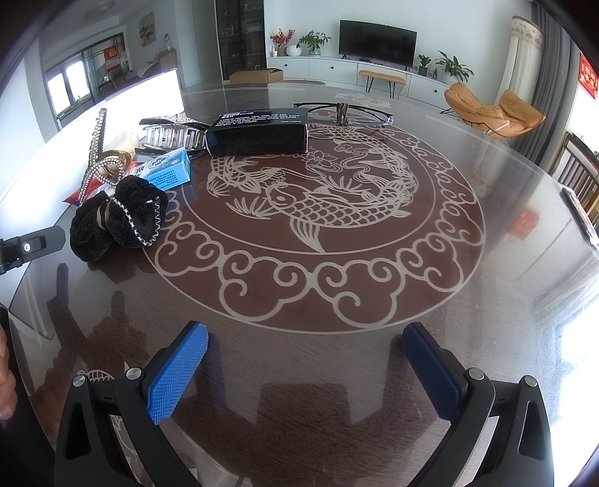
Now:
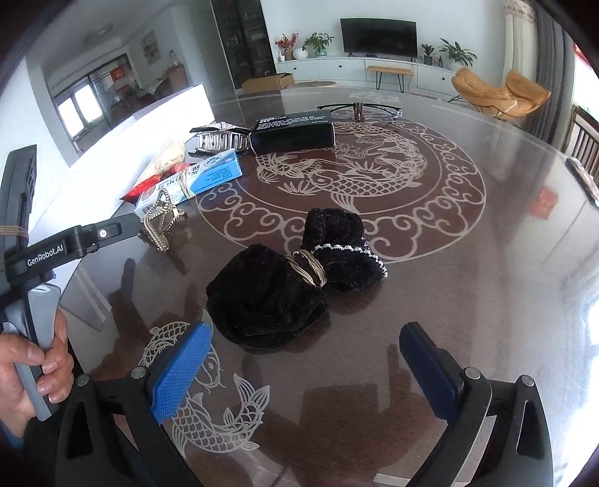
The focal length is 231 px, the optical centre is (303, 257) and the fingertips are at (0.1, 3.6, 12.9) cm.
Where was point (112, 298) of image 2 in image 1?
[52, 306]
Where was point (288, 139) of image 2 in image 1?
[251, 141]
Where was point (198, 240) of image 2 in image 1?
[127, 267]
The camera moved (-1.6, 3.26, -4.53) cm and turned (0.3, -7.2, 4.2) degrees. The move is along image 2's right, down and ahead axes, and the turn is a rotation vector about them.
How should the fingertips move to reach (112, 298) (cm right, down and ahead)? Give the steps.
Match in image 1: (52, 306)
Lens distortion: too large to triangulate
Depth: about 17.2 cm
Right of the camera: about -19.3 cm
Down from the camera: about 4.2 cm
Offset = (right, down, depth) - fingertips = (-19.3, 4.2, 17.2) - (0.1, 3.6, 12.9) = (-19.4, 0.6, 4.3) cm
Would closing now pinch that exact spot? no
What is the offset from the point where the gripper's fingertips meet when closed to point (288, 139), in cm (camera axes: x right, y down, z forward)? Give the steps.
Match in image 1: (251, 141)
Lens distortion: too large to triangulate
Depth: about 25.1 cm
Right of the camera: about -1.8 cm
Down from the camera: about -14.1 cm
Offset = (right, down, depth) - fingertips = (-1.8, -14.1, 25.1) - (0.1, 3.6, 12.9) = (-1.9, -17.7, 12.2) cm
Would closing now pinch that exact spot? no
